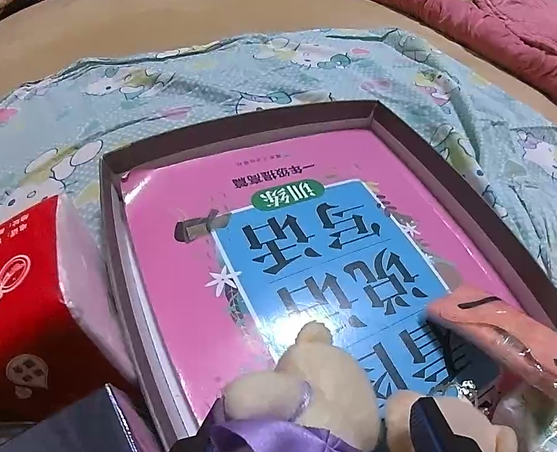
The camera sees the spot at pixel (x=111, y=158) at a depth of 0.22 m.
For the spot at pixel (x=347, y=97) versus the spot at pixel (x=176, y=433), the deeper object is the spot at pixel (x=347, y=97).
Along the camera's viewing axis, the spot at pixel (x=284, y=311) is 0.18 m out.
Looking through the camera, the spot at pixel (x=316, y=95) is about 0.35 m away.
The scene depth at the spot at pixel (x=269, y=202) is 0.24 m.
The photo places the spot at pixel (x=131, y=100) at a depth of 0.35 m.
